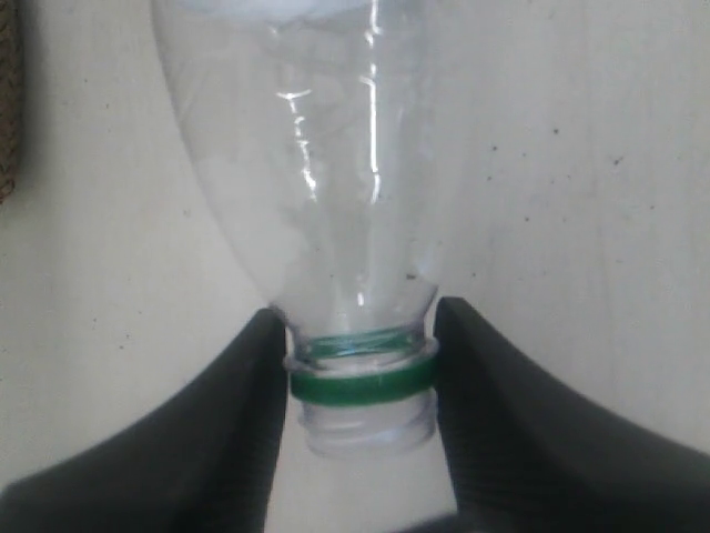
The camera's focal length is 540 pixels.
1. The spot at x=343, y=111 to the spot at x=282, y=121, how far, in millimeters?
21 mm
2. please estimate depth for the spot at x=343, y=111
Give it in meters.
0.161 m
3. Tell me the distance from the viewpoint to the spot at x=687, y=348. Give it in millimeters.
124 mm
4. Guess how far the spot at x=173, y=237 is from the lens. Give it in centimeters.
19.9 cm
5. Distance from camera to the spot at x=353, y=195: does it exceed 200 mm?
no
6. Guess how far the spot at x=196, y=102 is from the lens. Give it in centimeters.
18.6 cm
